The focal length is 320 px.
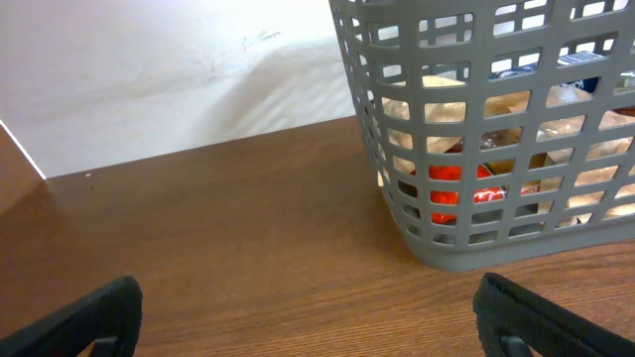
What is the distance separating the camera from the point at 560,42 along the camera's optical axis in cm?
15.7

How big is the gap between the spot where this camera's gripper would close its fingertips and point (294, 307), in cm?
21.5

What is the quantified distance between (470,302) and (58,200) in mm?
665

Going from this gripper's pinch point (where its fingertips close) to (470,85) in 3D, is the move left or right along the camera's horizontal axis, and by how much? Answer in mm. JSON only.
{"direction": "right", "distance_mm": 84}

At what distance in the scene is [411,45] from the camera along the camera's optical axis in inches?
6.65

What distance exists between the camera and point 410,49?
0.171 metres

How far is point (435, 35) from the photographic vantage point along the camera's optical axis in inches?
15.35

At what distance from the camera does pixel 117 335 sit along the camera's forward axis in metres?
0.084

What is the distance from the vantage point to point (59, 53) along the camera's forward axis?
537 mm

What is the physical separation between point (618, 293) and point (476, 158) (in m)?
0.171

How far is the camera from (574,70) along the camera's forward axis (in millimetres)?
166

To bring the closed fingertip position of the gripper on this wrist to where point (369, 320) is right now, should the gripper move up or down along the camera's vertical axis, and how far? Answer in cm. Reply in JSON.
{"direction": "down", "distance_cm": 8.5}

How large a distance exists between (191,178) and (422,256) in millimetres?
398

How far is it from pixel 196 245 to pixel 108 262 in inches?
4.52

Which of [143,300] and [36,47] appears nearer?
[143,300]

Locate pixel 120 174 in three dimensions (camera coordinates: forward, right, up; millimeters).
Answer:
(608, -377, 10)

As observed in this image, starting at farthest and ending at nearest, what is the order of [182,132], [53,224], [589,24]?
[182,132] > [53,224] > [589,24]

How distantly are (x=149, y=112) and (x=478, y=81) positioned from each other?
592mm

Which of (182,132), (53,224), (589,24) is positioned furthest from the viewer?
(182,132)

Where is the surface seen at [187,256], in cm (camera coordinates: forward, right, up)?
(37.8, -15.5, -9.1)

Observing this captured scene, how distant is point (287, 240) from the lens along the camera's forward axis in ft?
1.207

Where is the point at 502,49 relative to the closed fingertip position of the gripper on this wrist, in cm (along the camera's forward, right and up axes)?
(6.6, 9.4, 9.9)

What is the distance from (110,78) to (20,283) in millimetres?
349

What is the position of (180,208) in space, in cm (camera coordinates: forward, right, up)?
(46.7, -20.2, -4.3)

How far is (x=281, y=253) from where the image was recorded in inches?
13.89

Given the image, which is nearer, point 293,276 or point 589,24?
point 589,24

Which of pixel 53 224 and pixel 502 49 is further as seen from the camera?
pixel 53 224
